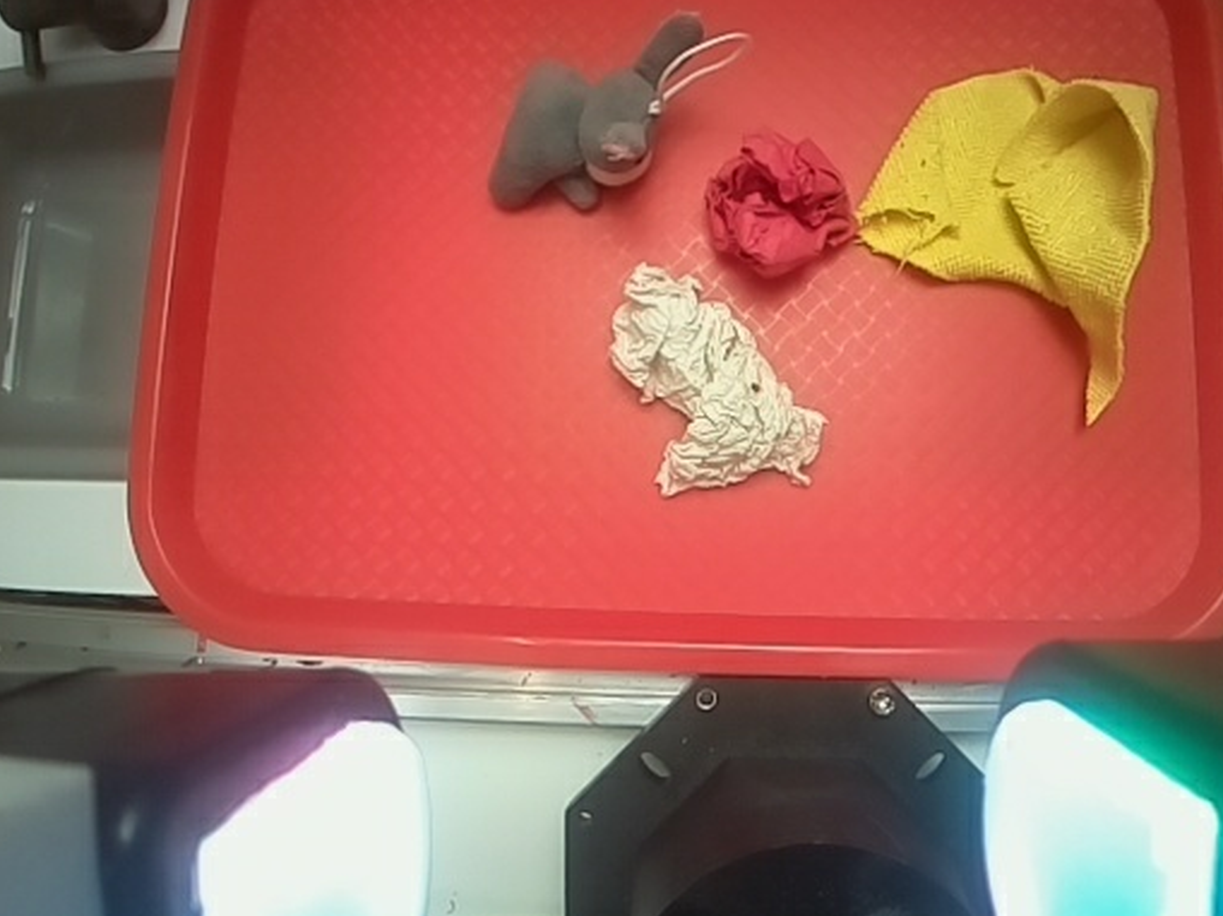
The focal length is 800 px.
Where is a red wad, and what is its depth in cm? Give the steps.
Pixel: (779, 203)
Opposite edges: (709, 244), (833, 170)
Apparent size = √((833 − 709)² + (244 − 170)²) = 144 px
True size ≈ 5.0 cm
Depth = focal length × true size / apparent size = 800 × 5.0 / 144 = 27.8 cm
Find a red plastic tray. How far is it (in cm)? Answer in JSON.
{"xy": [385, 441], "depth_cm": 29.6}
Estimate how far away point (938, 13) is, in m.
0.309
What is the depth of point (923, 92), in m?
0.305
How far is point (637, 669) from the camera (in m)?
0.277
